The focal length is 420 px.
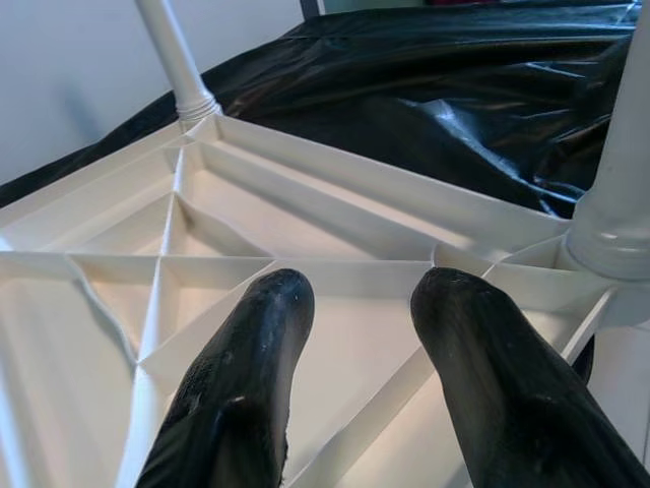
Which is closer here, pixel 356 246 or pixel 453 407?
pixel 453 407

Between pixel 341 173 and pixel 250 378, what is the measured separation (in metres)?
0.268

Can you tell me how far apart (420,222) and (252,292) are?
19.3cm

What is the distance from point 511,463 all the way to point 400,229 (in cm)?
17.5

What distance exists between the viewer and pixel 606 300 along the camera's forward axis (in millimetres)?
170

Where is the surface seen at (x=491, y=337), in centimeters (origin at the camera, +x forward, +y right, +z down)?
(6.9, 2.7, 1.5)

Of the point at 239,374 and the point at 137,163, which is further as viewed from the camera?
the point at 137,163

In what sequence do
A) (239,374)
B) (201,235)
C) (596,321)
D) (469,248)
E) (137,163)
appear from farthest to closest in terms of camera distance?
(137,163) → (201,235) → (469,248) → (596,321) → (239,374)

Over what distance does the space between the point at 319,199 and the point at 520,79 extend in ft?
1.022

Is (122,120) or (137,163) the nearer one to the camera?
(137,163)

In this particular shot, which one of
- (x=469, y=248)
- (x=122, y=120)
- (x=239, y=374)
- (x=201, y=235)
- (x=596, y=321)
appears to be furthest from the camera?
(x=122, y=120)

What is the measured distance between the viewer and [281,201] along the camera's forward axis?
1.059 feet

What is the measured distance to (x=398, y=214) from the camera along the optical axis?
0.276m

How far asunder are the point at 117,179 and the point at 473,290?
390 mm

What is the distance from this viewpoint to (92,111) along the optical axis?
606mm

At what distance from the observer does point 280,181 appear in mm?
322

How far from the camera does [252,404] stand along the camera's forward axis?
6.0 centimetres

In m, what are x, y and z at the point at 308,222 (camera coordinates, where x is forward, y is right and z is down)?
(0.293, -0.015, -0.017)

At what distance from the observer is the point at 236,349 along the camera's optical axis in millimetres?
67

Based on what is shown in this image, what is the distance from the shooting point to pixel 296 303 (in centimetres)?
9.0

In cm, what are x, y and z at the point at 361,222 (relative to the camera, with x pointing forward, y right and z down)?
(25.6, 1.9, -1.5)

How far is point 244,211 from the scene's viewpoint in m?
0.328

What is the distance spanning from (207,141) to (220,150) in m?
0.078
